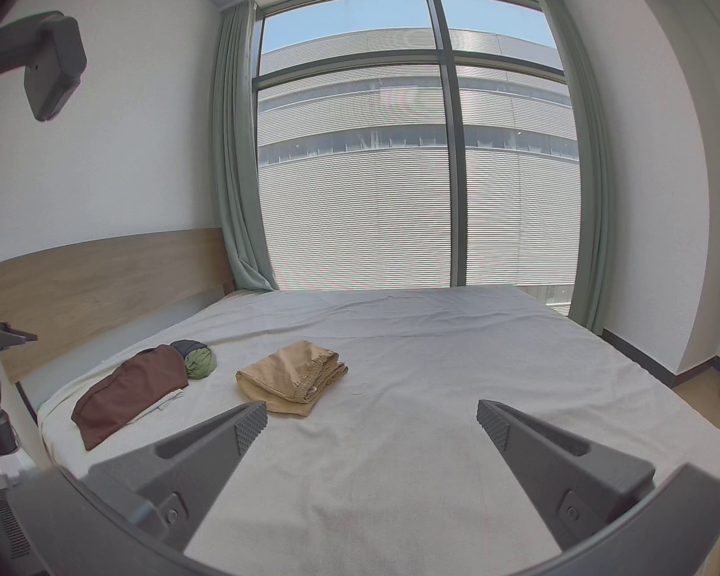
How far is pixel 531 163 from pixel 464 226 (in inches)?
26.66

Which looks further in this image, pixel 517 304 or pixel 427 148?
pixel 427 148

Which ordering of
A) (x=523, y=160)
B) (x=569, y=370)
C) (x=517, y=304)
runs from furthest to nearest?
(x=523, y=160), (x=517, y=304), (x=569, y=370)

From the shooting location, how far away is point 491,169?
1235 millimetres

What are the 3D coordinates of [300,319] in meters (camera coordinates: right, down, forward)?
(-0.271, 0.144, 1.017)

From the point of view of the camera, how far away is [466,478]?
273 millimetres

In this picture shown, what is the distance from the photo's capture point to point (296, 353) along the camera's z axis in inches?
25.52

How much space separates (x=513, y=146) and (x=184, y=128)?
2.168 m

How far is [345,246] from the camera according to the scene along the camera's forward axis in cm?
153.9

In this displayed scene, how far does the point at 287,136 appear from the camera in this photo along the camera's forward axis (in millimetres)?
1392

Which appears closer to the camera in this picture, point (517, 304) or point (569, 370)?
point (569, 370)

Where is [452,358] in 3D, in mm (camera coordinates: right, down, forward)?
(273, 207, 625)

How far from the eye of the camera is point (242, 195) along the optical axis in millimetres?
1379

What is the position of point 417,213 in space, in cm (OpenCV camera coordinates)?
(37.9, -50.1, 145.0)

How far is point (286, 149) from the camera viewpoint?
1.415 metres

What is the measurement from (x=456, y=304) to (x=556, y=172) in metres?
1.242

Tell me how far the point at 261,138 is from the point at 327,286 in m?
1.196

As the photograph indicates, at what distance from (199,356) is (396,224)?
1.311m

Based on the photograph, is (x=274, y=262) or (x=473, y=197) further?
(x=274, y=262)

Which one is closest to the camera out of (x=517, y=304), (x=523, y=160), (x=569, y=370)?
(x=569, y=370)

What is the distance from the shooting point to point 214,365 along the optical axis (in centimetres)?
65.2

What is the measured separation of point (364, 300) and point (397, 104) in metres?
1.331

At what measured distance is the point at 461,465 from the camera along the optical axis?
29.8cm
